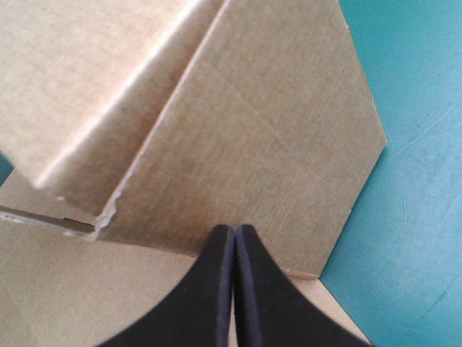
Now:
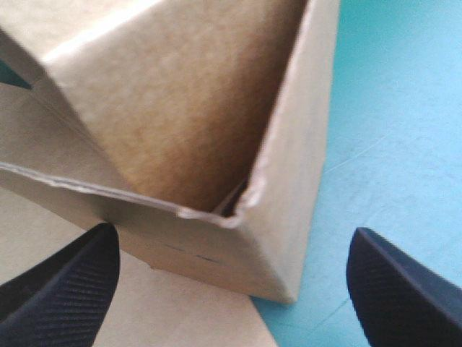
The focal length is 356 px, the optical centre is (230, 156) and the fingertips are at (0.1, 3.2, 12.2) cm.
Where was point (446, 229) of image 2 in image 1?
out of view
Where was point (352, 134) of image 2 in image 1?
[416, 108]
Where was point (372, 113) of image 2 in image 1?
[435, 79]
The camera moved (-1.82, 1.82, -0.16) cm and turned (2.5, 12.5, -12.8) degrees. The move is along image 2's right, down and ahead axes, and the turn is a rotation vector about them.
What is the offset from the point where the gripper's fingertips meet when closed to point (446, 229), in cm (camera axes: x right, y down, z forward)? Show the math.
Match in image 1: out of view, so can't triangulate
Depth by eye ≈ 23.2 cm
Right of the camera ≈ 13.9 cm
Down from the camera ≈ 4.7 cm
Offset = (right, down, depth) - fingertips = (13.9, 4.7, 23.2) - (0.1, 3.2, 12.2) = (13.8, 1.5, 11.0) cm
Between the fingers? no
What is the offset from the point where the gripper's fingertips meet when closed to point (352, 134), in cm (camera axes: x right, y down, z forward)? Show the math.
Match in image 1: (416, 108)
Lens distortion: small
With the camera's turn undone = (416, 108) rotated by (-2.5, -12.5, 12.8) degrees = (330, 158)
Shift in y = 158 - 134 = 24 px
Pixels from centre = 158 - 156 = 2 px
Depth = (focal length · move down - pixels from centre · move ahead) / shift = (356 · 1.82 - 2 · (-0.16)) / 24 = (647.92 - (-0.32)) / 24 = 648.24 / 24 = 27.0 cm
Right of the camera = (x - centre x) · depth / focal length = (352 - 230) · 27.0 / 356 = 9.3 cm
Down from the camera = (y - centre y) · depth / focal length = (134 - 156) · 27.0 / 356 = -1.7 cm
Offset = (right, down, depth) - fingertips = (9.3, -1.7, 27.0) - (0.1, 3.2, 12.2) = (9.2, -4.9, 14.8) cm
Between the fingers? no
